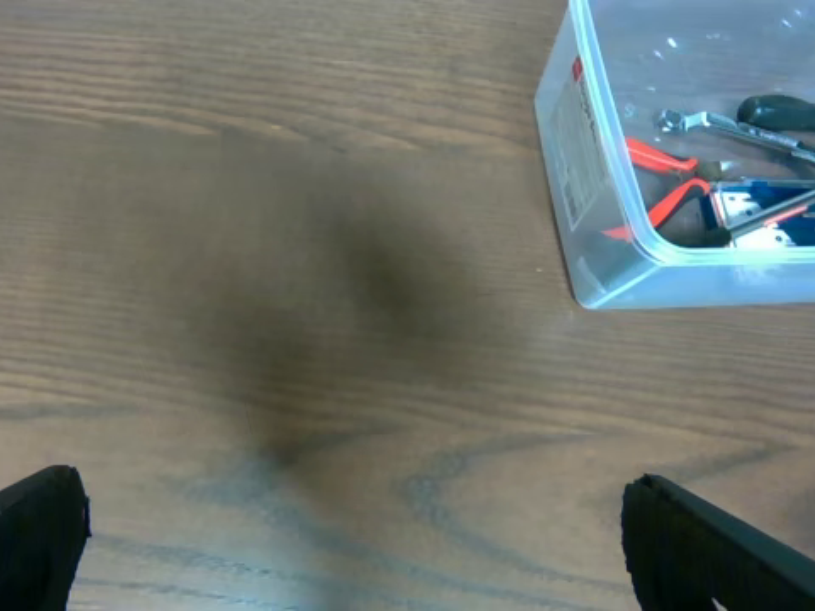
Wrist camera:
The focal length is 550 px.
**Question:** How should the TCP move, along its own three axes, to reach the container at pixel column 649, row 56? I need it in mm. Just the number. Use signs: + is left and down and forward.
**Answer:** (-214, -60, 369)

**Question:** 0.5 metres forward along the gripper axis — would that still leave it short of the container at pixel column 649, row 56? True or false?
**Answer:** False

